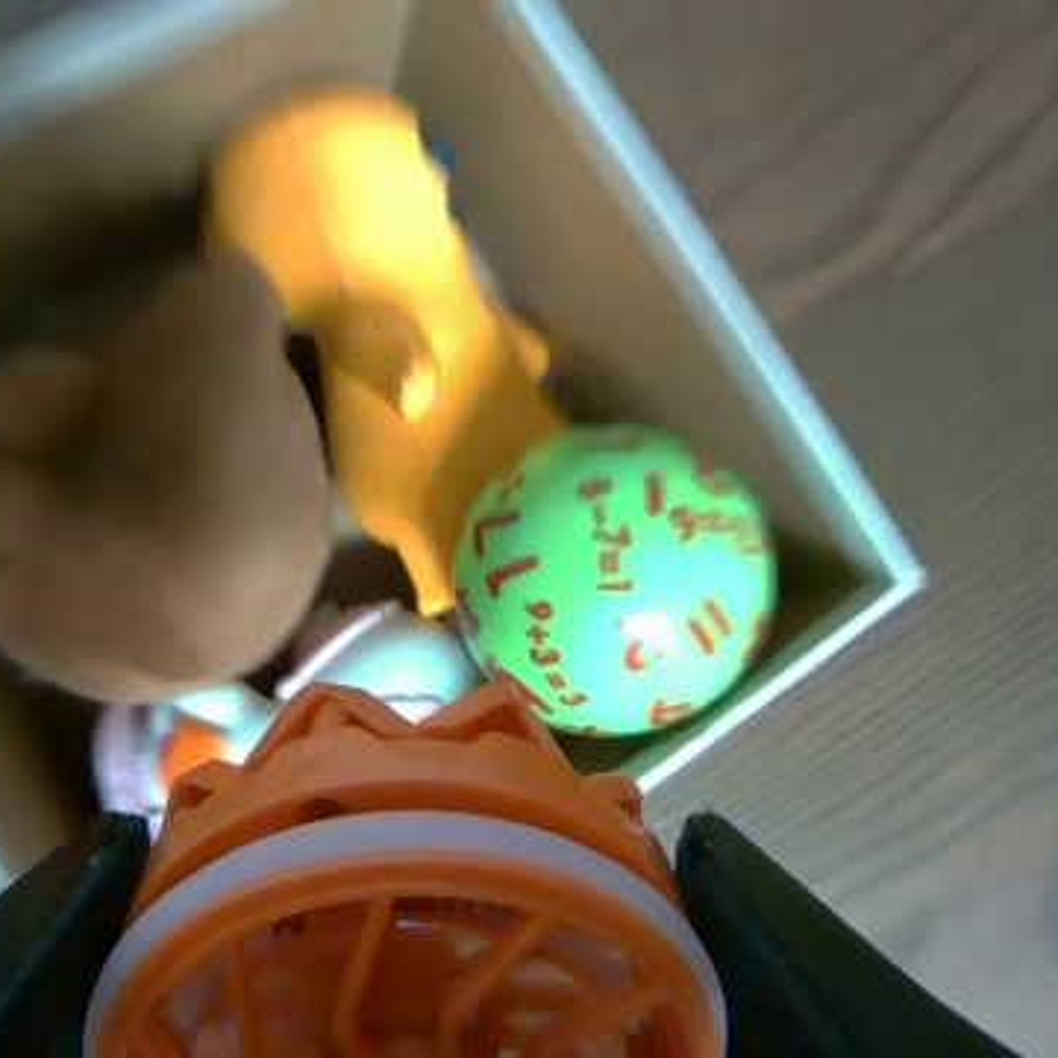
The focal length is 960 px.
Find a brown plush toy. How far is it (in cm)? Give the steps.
Location: (95, 480)
Edge pixels: (48, 347), (196, 687)
Span in pixels = √((196 − 48)² + (687 − 347)²) = 371 px
True span ≈ 8.1 cm
Distance from the camera = focal length × true span / span in pixels = 960 × 8.1 / 371 = 21.0 cm
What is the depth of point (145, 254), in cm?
27.6
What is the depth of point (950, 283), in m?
0.32
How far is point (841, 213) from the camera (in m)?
0.32
